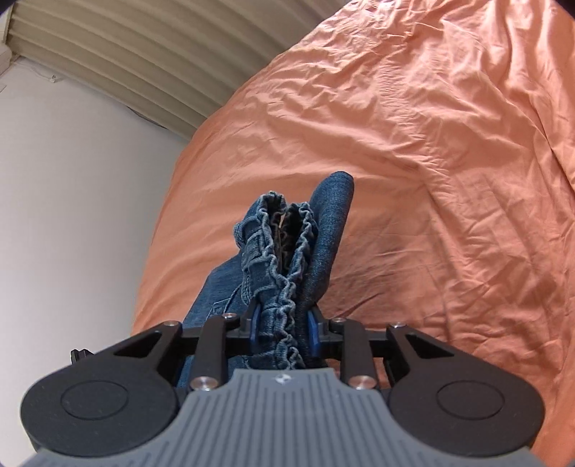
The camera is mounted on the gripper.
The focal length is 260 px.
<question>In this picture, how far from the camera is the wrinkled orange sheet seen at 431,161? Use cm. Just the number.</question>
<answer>24.7</answer>
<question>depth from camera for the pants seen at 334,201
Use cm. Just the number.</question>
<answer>15.3</answer>
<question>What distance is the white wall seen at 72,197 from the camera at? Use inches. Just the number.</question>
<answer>42.9</answer>
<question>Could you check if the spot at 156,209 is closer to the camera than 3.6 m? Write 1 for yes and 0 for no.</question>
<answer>1</answer>
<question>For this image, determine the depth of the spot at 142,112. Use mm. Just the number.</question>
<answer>1512</answer>
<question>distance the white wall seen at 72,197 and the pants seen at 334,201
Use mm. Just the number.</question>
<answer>1491</answer>
